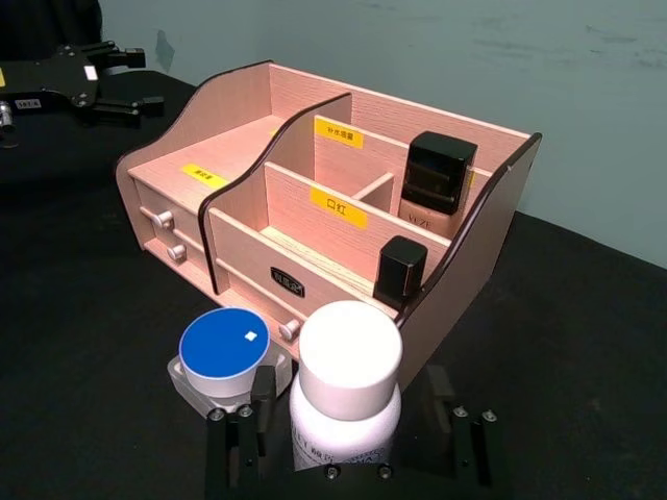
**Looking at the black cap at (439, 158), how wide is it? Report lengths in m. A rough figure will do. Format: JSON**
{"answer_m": 0.04}

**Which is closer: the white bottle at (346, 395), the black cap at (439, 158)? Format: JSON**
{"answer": "white bottle"}

